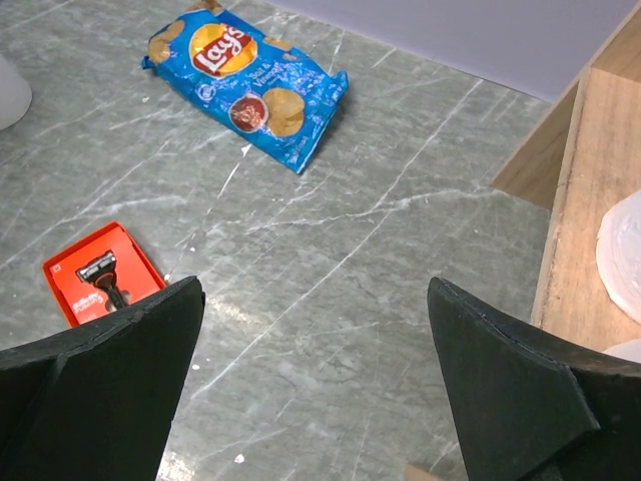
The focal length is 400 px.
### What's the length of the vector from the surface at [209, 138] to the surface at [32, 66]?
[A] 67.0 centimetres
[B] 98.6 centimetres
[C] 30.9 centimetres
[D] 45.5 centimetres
[C] 30.9 centimetres

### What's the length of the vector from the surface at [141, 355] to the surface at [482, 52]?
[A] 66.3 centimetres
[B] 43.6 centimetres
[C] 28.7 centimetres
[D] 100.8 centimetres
[A] 66.3 centimetres

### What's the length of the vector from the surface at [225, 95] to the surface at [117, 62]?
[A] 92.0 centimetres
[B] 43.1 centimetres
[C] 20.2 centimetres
[C] 20.2 centimetres

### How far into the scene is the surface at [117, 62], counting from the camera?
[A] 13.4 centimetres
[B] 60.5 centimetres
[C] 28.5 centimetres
[B] 60.5 centimetres

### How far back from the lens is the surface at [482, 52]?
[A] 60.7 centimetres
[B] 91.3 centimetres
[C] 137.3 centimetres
[A] 60.7 centimetres

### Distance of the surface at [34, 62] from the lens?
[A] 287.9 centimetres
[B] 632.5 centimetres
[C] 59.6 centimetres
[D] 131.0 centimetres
[C] 59.6 centimetres

